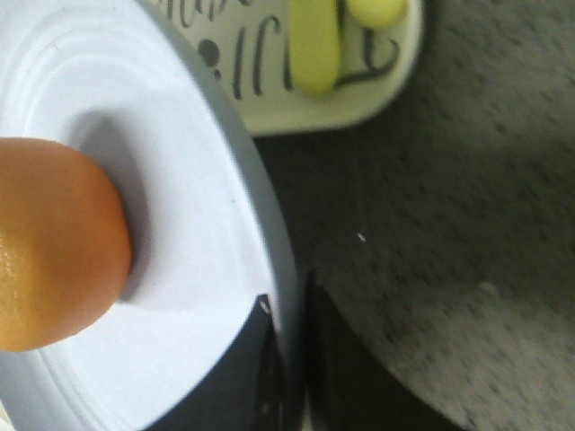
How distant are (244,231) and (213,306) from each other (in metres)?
0.031

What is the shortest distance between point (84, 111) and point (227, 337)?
0.312 ft

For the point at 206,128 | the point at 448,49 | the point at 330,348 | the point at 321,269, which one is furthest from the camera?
the point at 321,269

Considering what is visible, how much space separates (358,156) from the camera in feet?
0.567

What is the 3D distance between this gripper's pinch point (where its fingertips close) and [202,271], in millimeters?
40

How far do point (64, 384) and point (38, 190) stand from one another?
4.78 inches

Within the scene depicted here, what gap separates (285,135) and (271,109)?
1.3 centimetres

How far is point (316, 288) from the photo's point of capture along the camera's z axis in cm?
11.4

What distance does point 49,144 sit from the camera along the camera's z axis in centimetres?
14.7

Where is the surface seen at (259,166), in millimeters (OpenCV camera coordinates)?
(-6, -9, 99)

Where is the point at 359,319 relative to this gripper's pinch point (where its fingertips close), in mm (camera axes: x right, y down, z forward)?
(28, 15, 66)

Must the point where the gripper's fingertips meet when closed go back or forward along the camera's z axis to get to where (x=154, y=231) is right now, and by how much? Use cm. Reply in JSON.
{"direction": "forward", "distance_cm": 3.6}

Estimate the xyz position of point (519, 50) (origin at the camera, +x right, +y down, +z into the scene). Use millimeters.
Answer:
(72, -47, 137)

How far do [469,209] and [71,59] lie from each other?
148 mm

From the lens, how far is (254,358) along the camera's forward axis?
0.266 feet

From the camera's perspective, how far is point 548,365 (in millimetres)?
141

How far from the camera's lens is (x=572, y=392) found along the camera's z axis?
137mm

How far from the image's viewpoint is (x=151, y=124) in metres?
0.142

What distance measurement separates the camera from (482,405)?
156 millimetres

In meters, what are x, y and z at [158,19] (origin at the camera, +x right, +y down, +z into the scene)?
(-0.030, -0.045, 0.108)

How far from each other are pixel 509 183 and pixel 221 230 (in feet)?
0.304

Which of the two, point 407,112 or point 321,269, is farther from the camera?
point 321,269

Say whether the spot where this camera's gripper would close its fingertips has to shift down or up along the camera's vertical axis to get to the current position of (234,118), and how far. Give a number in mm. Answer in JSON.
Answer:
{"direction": "up", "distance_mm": 51}

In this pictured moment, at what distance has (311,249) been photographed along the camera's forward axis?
7.58 inches

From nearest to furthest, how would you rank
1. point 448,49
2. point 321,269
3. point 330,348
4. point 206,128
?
point 330,348
point 206,128
point 448,49
point 321,269

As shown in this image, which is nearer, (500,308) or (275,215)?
(275,215)

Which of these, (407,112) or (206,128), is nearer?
(206,128)
